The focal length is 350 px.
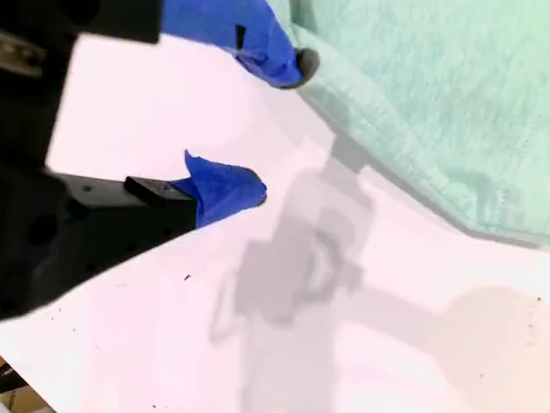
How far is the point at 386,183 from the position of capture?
147 millimetres

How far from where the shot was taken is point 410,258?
0.462 feet

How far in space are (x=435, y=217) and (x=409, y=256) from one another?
0.061 ft

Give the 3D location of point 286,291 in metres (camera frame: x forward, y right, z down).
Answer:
(0.168, 0.005, 0.041)

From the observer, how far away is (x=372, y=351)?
0.15 metres

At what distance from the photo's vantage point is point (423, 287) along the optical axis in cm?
13.8

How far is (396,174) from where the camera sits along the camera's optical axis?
14.4 cm

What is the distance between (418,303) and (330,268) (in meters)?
0.04

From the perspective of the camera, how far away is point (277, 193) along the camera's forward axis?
17.2 cm

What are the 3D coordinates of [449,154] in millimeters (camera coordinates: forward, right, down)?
(131, 66, -20)

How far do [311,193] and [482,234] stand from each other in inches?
2.83

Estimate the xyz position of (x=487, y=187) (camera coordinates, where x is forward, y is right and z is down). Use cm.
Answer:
(12.6, 7.8, -0.7)

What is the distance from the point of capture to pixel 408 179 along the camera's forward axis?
14.1 cm

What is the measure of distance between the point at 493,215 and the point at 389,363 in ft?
0.24

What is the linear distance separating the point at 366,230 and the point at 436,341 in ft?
0.17

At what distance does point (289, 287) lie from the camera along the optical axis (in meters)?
0.17

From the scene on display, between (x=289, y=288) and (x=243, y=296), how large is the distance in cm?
2.6

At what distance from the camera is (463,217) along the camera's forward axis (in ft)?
0.43
